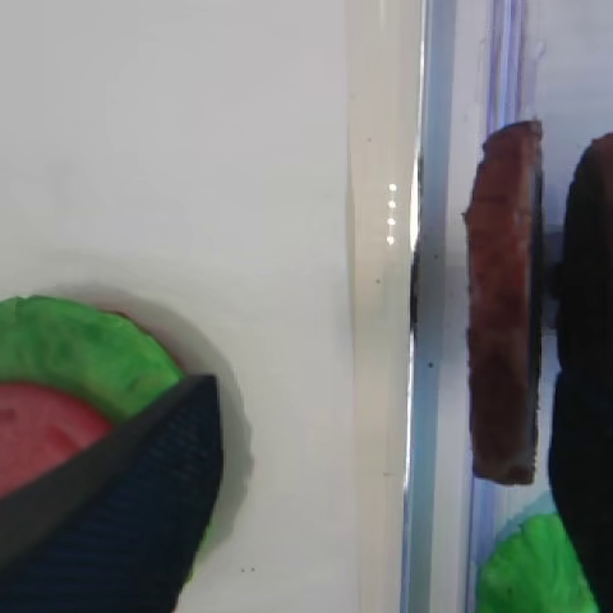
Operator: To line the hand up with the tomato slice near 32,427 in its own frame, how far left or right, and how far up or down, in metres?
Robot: The gripper should go 0.117 metres left and 0.052 metres down.
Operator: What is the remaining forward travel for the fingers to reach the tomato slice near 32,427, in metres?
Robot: About 0.074 metres, forward only.
